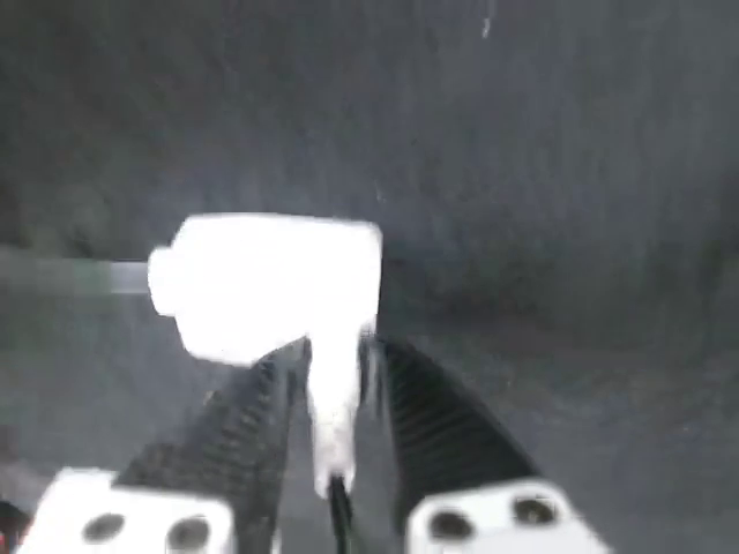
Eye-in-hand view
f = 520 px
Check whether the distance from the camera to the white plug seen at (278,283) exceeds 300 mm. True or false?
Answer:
False.
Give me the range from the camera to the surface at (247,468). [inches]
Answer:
I'd estimate 3.4 in.
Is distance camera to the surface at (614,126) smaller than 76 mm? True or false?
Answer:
False.
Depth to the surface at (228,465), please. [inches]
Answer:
The surface at (228,465) sits about 3.4 in away.
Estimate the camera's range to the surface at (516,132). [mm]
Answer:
I'd estimate 104 mm.
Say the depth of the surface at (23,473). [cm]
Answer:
23.5 cm, roughly.
